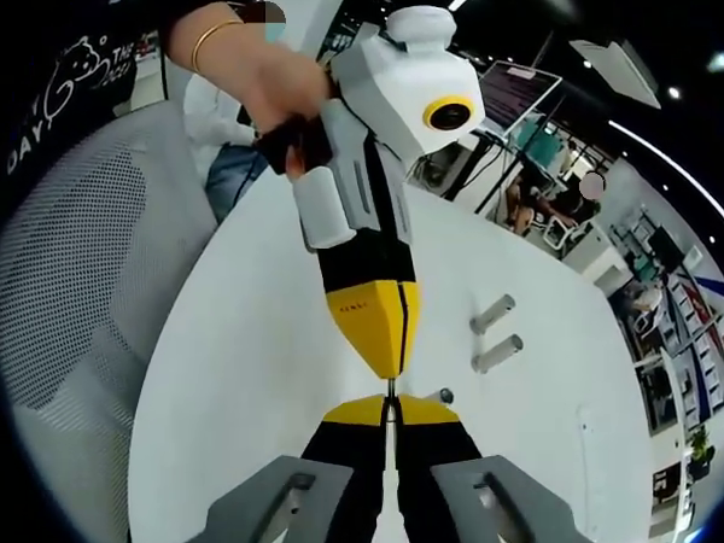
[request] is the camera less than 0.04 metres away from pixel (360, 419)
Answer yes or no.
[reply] No.
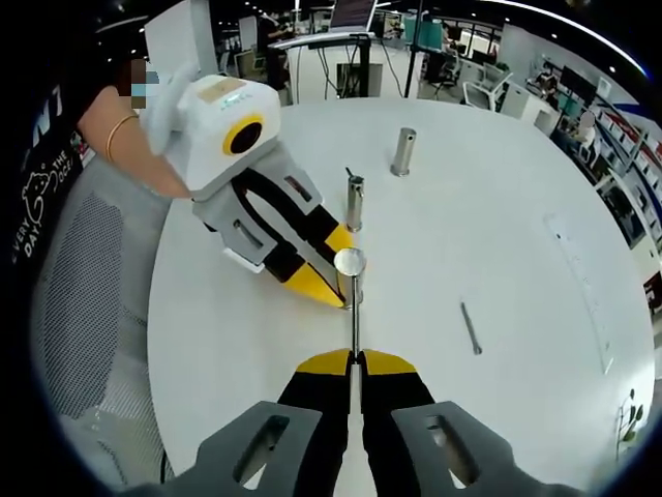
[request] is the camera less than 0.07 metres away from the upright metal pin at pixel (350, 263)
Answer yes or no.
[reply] No.
